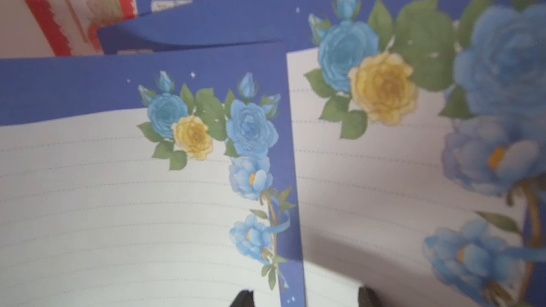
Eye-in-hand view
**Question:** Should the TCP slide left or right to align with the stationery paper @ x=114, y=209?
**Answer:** Left, judging by the image.

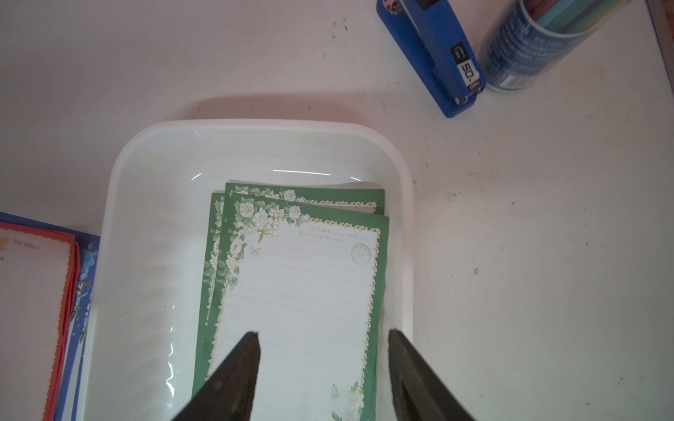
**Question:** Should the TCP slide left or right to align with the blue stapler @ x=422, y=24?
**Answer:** Right, judging by the image.

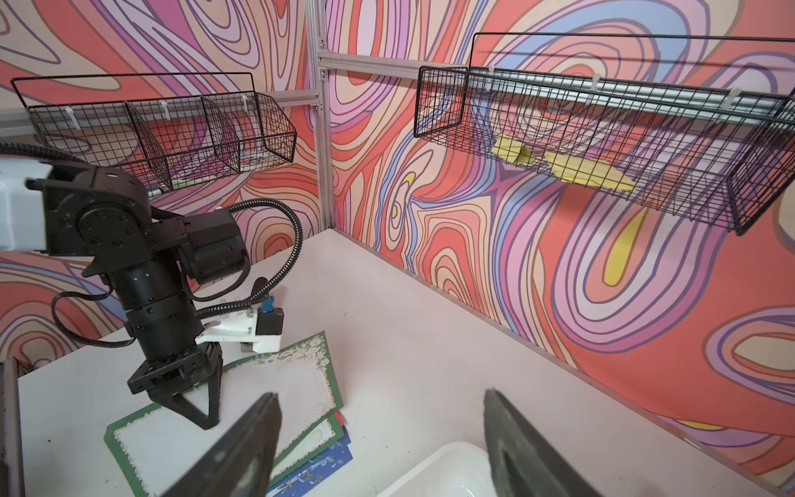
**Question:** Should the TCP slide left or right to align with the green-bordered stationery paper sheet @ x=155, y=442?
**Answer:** Left, judging by the image.

